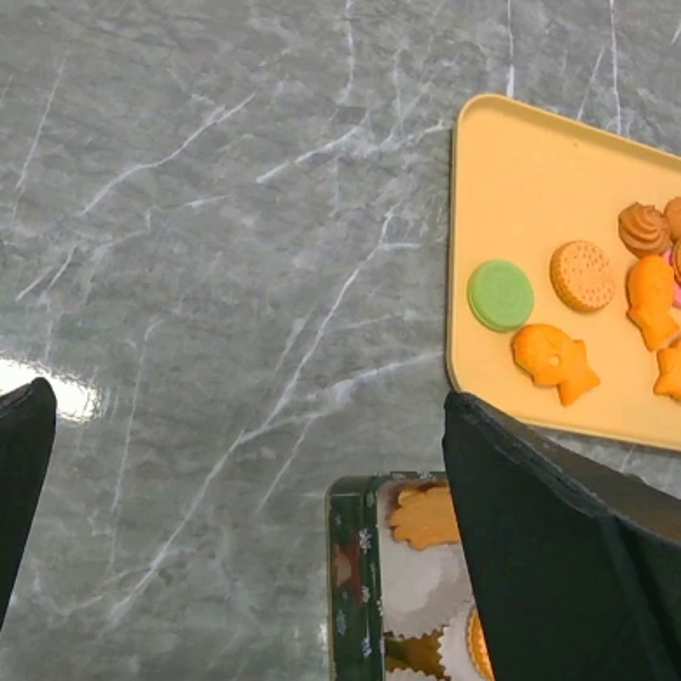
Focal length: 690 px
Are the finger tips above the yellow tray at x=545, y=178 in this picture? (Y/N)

N

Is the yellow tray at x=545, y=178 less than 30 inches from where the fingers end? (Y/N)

Y

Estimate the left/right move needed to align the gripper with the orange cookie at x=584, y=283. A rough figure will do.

Right 8 inches

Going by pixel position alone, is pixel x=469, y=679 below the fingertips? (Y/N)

Y

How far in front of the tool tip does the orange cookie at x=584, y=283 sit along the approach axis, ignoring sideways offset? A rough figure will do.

9 inches

